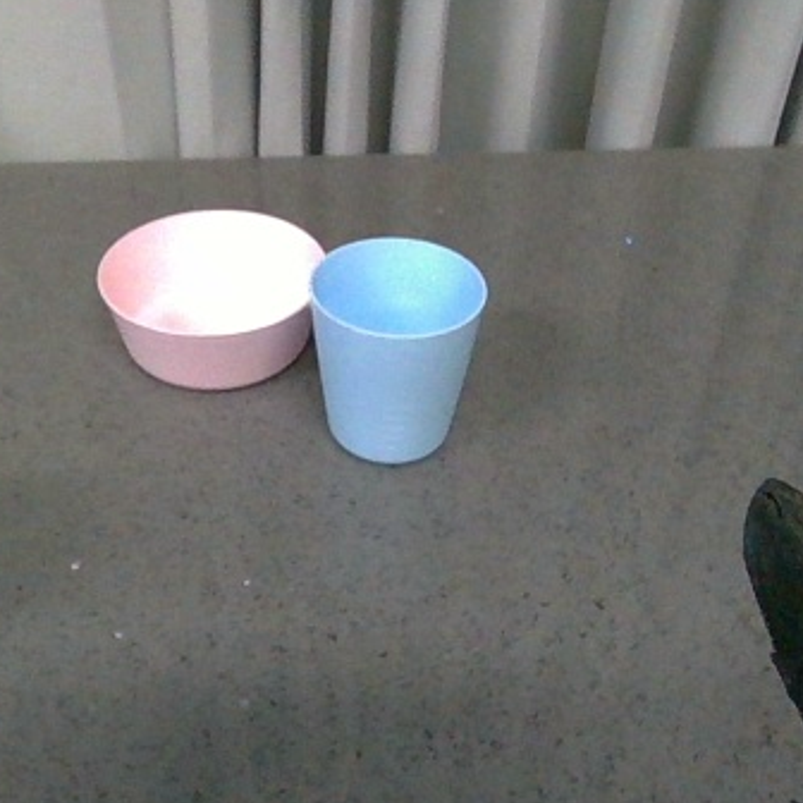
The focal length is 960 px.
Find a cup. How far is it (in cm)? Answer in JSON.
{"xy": [400, 304], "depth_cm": 45.7}
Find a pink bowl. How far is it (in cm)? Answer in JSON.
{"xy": [204, 287], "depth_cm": 55.1}
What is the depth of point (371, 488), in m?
0.42
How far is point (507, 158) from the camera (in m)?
0.72
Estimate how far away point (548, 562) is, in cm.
38.8
